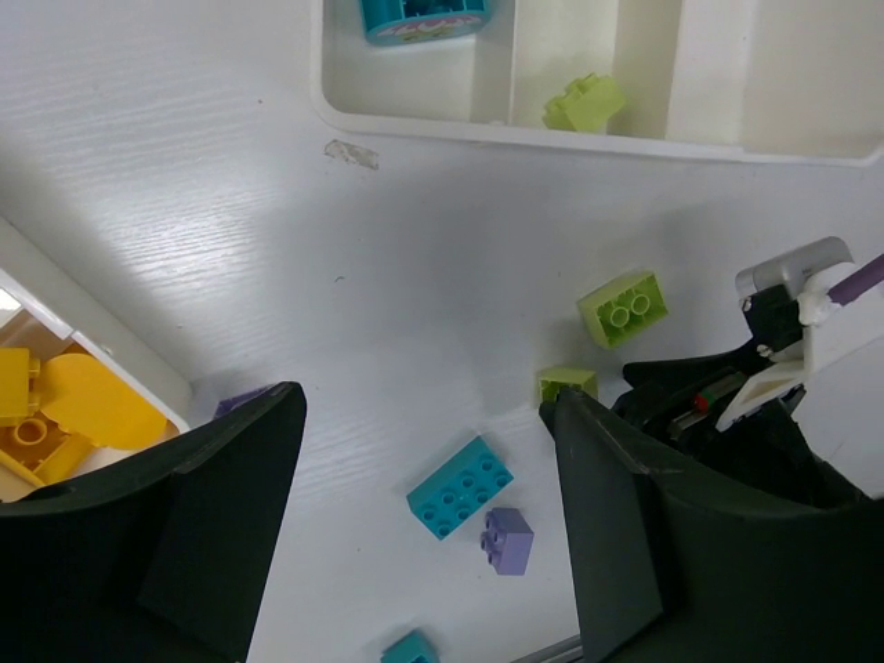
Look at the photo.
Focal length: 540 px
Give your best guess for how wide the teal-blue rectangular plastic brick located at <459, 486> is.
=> Something like 3.6 cm.
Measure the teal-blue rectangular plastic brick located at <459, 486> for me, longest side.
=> close to 6.4 cm
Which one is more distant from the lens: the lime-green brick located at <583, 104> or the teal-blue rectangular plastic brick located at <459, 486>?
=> the teal-blue rectangular plastic brick
